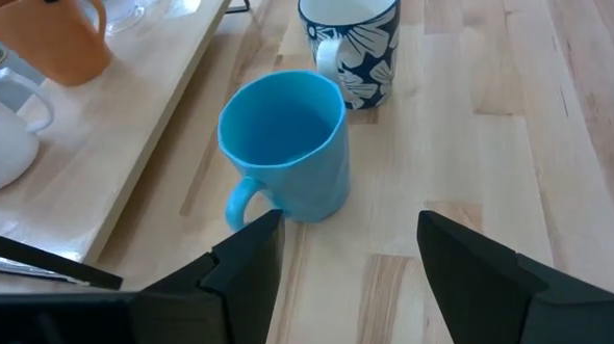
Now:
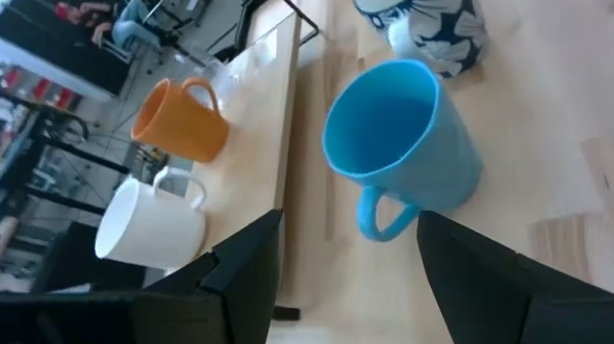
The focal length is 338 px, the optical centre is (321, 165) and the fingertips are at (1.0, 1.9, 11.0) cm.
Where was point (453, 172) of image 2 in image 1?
[326, 190]
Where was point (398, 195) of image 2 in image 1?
[272, 195]
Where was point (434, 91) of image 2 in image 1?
[338, 117]
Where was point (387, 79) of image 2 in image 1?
[302, 87]
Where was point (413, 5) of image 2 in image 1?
[348, 34]
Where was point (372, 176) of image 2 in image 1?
[256, 169]
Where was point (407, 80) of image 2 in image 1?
[319, 96]
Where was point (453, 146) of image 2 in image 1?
[335, 168]
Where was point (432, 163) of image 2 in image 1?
[314, 177]
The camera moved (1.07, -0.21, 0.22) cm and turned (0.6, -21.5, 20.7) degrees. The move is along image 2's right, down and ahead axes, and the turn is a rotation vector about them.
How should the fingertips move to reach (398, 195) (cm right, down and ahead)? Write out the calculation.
Match in image 1: (272, 195)
Lens distortion: small
Without the rotation = (272, 195) rotated by (-0.6, 21.5, -20.7) degrees = (413, 192)
Shift in x = 413 - 398 = 15 px
Pixels from centre = 413 - 321 = 92 px
Depth = (focal length * move right - pixels from centre * move ahead) / shift = (338 * 1.07 - 92 * 0.22) / 15 = (361.66 - 20.24) / 15 = 341.42 / 15 = 22.8 cm
Right of the camera = (x - centre x) * depth / focal length = (398 - 321) * 22.8 / 338 = 5.2 cm
Down from the camera = (y - centre y) * depth / focal length = (195 - 165) * 22.8 / 338 = 2.0 cm
From the fingertips = (right, down, depth) - fingertips = (5.2, 2.0, 22.8) - (1.0, 1.9, 11.0) = (4.2, 0.1, 11.8) cm
Between the fingers? no
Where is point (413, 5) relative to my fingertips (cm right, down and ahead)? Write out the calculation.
Match in image 1: (348, 34)
Lens distortion: small, but the shift is too small to rely on once the turn is undone
Estimated depth: about 23.5 cm
Right of the camera = (x - centre x) * depth / focal length = (413 - 321) * 23.5 / 338 = 6.4 cm
Down from the camera = (y - centre y) * depth / focal length = (5 - 165) * 23.5 / 338 = -11.1 cm
From the fingertips = (right, down, depth) - fingertips = (6.4, -11.1, 23.5) - (1.0, 1.9, 11.0) = (5.4, -13.0, 12.5) cm
Between the fingers? no
